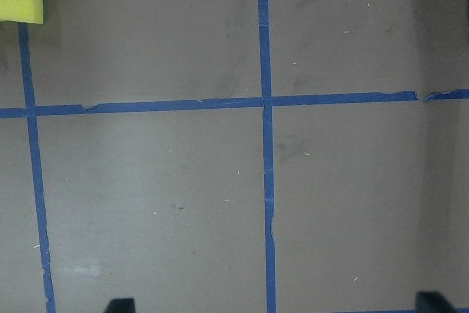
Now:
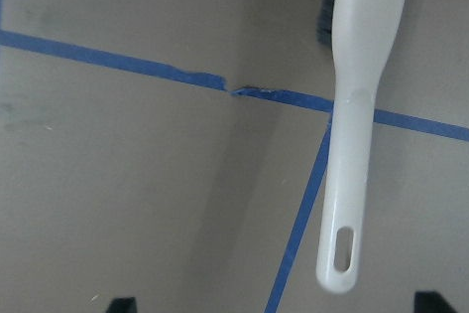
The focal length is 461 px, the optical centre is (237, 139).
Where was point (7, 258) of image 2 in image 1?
[289, 259]
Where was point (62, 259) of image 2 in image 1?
[328, 252]
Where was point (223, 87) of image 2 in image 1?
[417, 98]
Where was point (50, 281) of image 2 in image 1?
[321, 272]
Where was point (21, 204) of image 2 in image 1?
[295, 214]
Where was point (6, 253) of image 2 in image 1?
[288, 255]
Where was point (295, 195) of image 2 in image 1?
out of view
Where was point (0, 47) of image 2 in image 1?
[272, 108]
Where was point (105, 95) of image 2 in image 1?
[341, 123]
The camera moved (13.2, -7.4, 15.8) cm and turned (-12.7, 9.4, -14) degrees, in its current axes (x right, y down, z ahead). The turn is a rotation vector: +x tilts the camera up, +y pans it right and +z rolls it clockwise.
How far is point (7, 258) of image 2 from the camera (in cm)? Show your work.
Match in image 1: (289, 259)
Lens distortion: small
Corrected for the turn = (289, 259) rotated by (12.7, -9.4, 14) degrees = (196, 154)
Disparity in x = 196 − 7 = 189 px
Pixels from centre = 196 − 237 = -41 px
Depth = (focal length × move right − pixels from centre × move ahead) ÷ disparity = (461 × 13.2 − (-41) × 15.8) ÷ 189 = (6085.2 − (-647.8)) ÷ 189 = 6733 ÷ 189 = 35.6 cm
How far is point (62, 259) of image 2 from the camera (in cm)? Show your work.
Match in image 1: (328, 252)
Lens distortion: small
Corrected for the turn = (328, 252) rotated by (12.7, -9.4, 14) degrees = (234, 156)
Disparity in x = 234 − 62 = 172 px
Pixels from centre = 234 − 237 = -3 px
Depth = (focal length × move right − pixels from centre × move ahead) ÷ disparity = (461 × 13.2 − (-3) × 15.8) ÷ 172 = (6085.2 − (-47.4)) ÷ 172 = 6132.6 ÷ 172 = 35.7 cm
